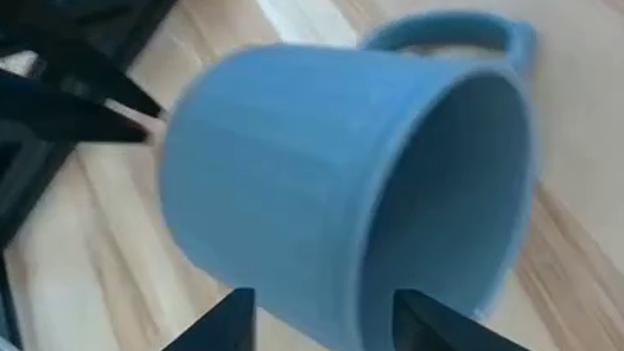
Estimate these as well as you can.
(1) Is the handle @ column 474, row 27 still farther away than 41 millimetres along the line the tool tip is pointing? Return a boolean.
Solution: true
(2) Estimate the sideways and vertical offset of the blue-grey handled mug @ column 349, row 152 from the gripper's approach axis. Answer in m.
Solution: right 0.003 / up 0.028
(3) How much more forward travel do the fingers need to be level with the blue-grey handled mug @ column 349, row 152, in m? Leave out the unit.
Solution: 0.017
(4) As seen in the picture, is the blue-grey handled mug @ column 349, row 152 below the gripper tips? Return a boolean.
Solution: false
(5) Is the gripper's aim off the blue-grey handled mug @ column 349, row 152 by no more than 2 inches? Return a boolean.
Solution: true
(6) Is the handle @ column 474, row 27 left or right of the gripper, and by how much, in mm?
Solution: right 54
